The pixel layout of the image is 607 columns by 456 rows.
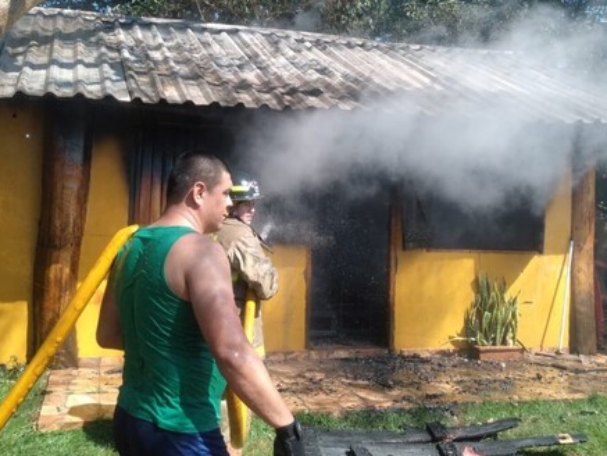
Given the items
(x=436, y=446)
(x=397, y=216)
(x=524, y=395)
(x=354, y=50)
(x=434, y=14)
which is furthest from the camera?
(x=434, y=14)

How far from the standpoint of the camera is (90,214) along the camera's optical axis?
6931mm

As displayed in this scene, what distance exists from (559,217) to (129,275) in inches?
281

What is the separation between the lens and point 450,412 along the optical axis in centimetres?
582

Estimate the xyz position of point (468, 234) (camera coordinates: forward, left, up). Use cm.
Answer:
(833, -202, -8)

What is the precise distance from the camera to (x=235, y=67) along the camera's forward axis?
752cm

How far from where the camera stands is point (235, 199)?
4.64 metres

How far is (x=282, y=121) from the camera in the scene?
726 centimetres

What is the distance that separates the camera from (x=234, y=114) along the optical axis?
23.1 ft

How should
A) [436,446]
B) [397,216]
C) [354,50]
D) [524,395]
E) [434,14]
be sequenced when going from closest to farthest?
[436,446]
[524,395]
[397,216]
[354,50]
[434,14]

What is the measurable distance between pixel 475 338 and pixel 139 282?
20.8ft

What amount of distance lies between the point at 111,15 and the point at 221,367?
26.2 feet

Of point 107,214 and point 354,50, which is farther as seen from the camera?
point 354,50

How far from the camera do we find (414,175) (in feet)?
26.1

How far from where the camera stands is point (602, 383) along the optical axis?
23.2 feet

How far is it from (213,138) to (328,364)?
274cm

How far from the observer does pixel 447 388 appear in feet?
21.9

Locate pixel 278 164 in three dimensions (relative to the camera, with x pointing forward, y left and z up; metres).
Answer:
(7.43, 0.27, 0.69)

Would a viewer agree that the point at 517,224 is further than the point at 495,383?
Yes

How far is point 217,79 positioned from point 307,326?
287 cm

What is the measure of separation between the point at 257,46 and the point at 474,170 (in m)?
3.18

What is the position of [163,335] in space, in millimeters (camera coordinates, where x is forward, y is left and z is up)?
(2369, 489, -375)

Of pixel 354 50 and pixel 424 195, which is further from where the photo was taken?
pixel 354 50
